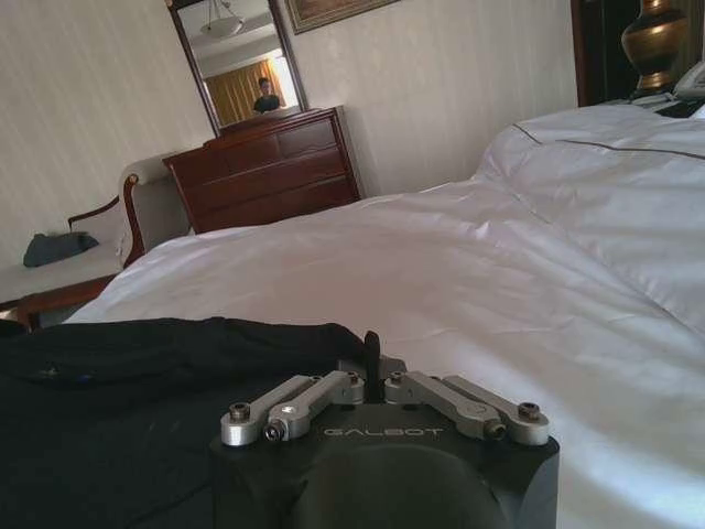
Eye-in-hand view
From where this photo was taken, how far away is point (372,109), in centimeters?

about 299.4 cm

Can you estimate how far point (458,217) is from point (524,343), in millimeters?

about 494 mm

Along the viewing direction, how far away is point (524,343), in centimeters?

about 45.3 cm

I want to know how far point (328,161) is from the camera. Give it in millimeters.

about 2682 mm

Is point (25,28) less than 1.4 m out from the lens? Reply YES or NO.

NO

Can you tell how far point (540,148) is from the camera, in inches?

about 35.4 in

